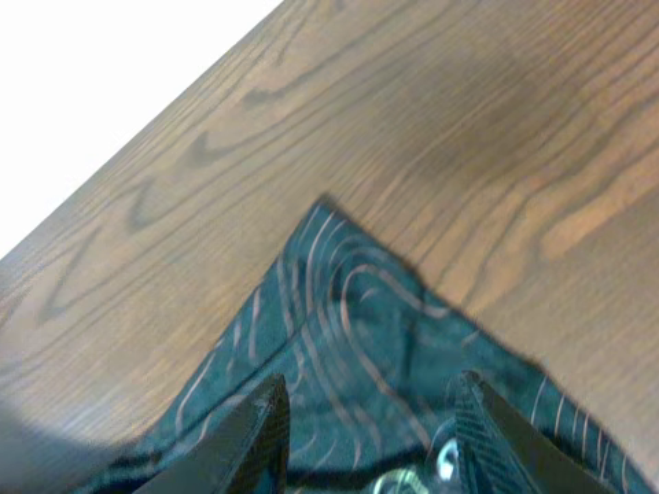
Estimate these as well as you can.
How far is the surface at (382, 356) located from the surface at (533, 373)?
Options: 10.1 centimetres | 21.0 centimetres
10.1 centimetres
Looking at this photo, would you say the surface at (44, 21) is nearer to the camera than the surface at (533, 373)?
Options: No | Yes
No
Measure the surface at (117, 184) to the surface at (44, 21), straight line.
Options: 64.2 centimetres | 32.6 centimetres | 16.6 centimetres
16.6 centimetres
